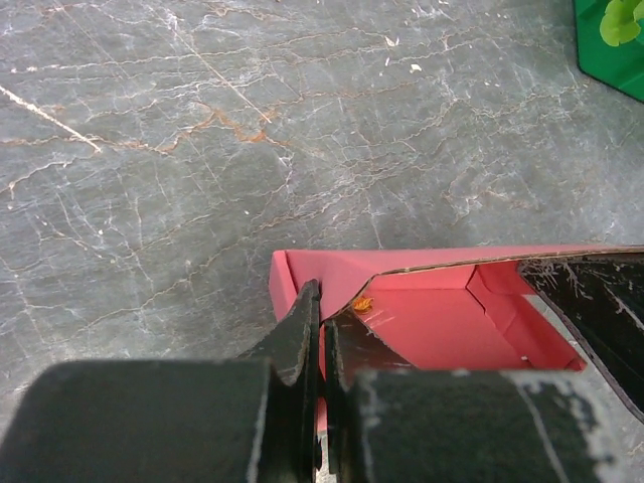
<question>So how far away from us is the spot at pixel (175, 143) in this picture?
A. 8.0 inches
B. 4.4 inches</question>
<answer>A</answer>
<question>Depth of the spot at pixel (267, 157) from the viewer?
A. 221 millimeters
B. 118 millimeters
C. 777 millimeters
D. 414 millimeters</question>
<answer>A</answer>
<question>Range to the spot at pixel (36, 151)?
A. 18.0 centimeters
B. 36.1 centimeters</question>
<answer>A</answer>
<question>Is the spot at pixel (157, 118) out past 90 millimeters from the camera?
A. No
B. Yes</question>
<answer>B</answer>
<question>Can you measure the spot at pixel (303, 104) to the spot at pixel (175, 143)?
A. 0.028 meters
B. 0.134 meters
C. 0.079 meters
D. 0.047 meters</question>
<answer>C</answer>
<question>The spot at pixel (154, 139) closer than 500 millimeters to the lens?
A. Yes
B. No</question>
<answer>A</answer>
